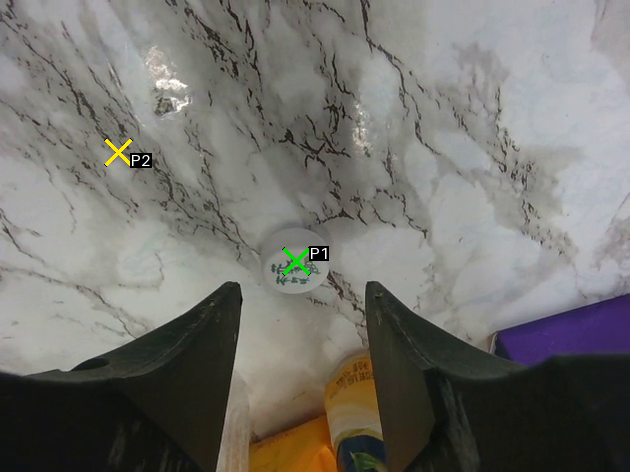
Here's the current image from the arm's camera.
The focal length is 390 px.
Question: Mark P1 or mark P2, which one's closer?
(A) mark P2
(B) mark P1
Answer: A

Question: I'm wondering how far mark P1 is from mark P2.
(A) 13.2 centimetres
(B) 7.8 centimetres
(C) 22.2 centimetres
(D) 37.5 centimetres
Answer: B

